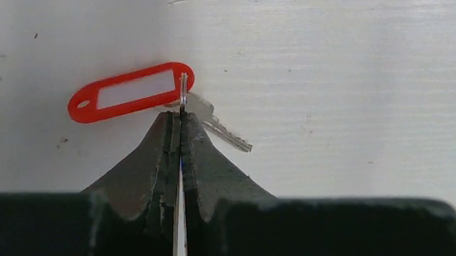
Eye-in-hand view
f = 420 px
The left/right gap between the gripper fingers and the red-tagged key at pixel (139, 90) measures 17 mm left.
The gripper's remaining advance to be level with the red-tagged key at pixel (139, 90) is 19 mm.
